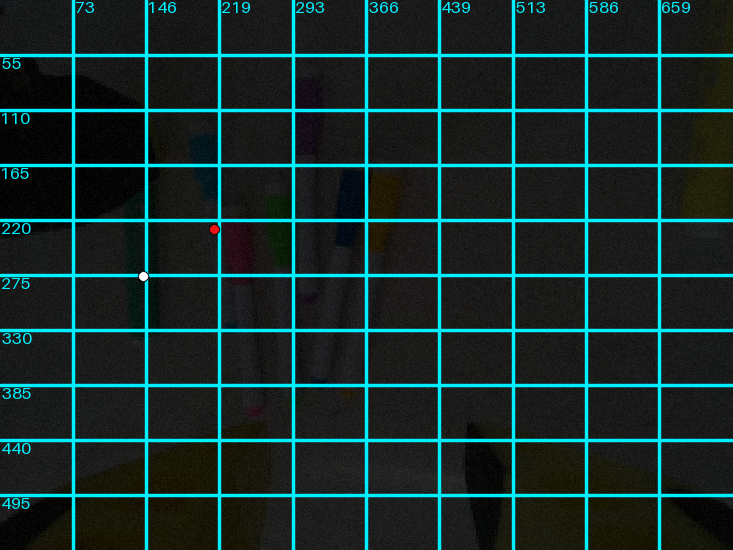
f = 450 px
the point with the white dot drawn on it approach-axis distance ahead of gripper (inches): 6.7
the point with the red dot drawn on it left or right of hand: left
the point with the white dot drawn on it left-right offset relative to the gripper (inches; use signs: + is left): 5.2
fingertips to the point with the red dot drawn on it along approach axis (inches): 6.3
